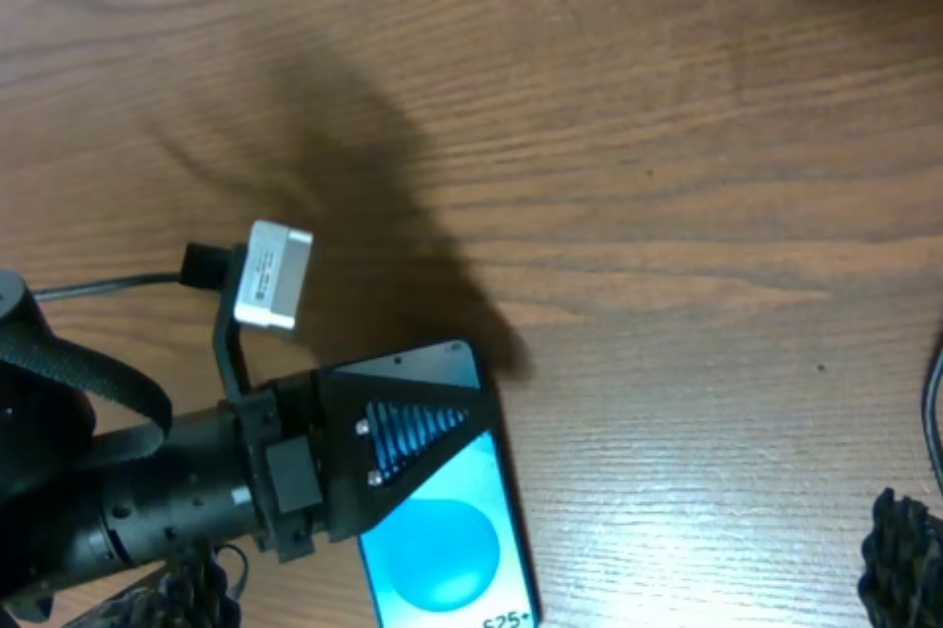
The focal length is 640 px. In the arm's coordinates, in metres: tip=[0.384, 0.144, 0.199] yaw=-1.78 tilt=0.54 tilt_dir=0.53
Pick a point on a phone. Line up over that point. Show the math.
Phone: at (445, 549)
Where the gripper would land: (704, 417)
Offset right in the image ≈ -0.120 m
Offset up in the image ≈ -0.069 m
Image right, in the arm's axes = (cos(yaw), sin(yaw)) = (cos(-1.78), sin(-1.78)) = (-0.208, -0.978)
Image up, in the arm's axes = (-sin(yaw), cos(yaw)) = (0.978, -0.208)
Move = offset right × image right + offset up × image up = -0.120 × (-0.208, -0.978) + (-0.069) × (0.978, -0.208) = (-0.043, 0.132) m
Goal = tip + move = (0.384, 0.144) + (-0.043, 0.132) = (0.341, 0.276) m
Distance to move = √((-0.043)² + 0.132²) = 0.139 m
Already lined up (within 0.02 m)? 0.139 ≥ 0.02, so no
